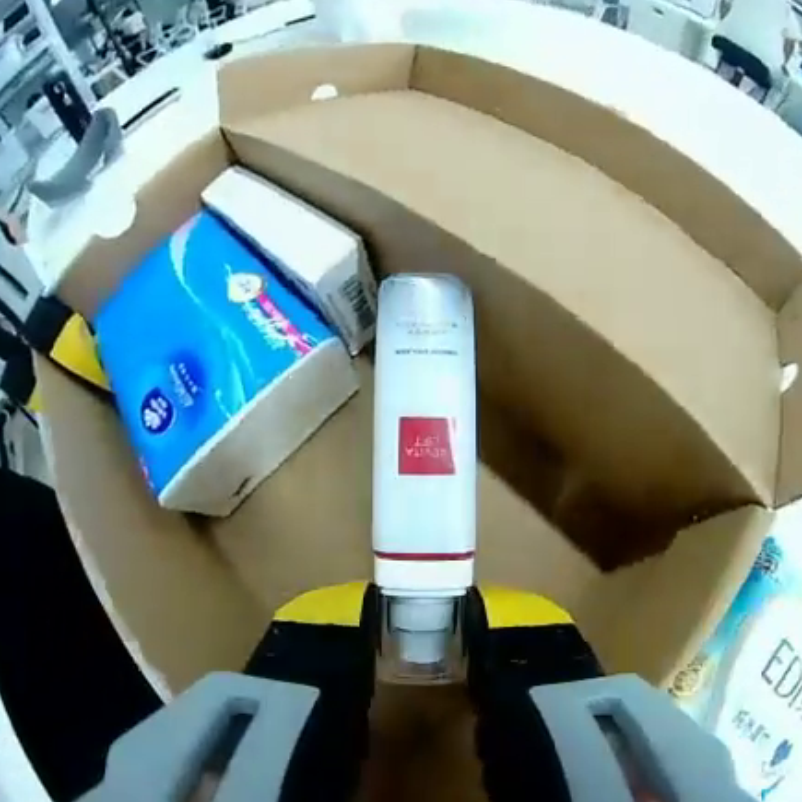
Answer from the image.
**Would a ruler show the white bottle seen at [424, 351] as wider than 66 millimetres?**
nope

